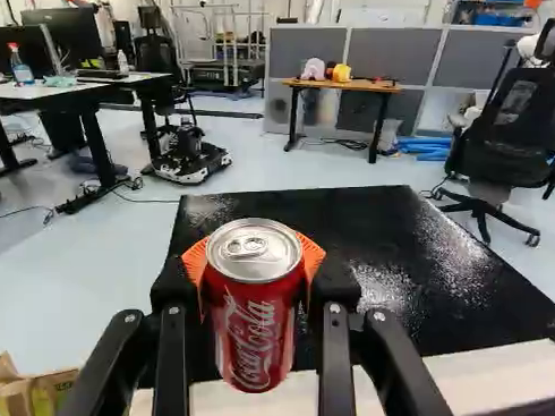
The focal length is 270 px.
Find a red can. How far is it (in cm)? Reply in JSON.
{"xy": [253, 334], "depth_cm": 15.7}
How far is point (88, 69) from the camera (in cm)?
193.7
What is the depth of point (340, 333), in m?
0.114
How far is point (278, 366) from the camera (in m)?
0.177
